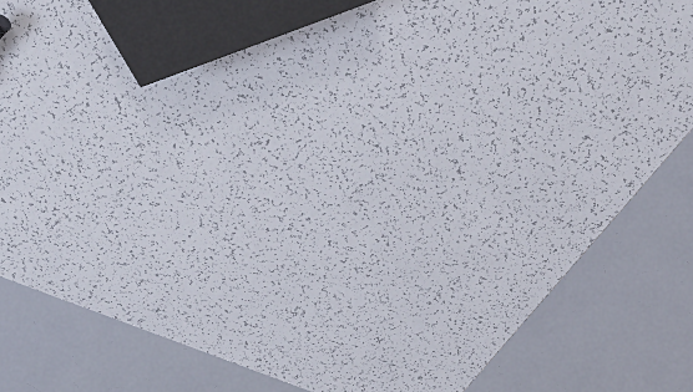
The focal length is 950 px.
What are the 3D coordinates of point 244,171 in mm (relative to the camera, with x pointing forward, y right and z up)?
(441, -47, 12)

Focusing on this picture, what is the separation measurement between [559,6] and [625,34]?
0.03 metres

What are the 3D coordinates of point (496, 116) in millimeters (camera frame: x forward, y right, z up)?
(423, 67, 35)

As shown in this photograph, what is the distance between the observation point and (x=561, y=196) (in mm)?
447

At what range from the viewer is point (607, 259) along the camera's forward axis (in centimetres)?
128.9

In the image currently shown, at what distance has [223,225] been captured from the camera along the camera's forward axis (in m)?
0.46

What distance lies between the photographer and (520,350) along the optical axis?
54.70 inches

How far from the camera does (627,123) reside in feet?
1.39

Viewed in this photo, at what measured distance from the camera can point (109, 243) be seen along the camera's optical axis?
0.47 m

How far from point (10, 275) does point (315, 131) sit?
0.18m

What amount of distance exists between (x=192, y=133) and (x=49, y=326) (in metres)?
1.03

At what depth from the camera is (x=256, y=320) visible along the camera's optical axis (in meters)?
0.49

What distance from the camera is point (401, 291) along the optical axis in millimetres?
482

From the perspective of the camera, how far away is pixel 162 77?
15.21 inches

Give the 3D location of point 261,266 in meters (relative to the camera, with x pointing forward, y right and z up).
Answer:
(0.474, -0.043, -0.036)
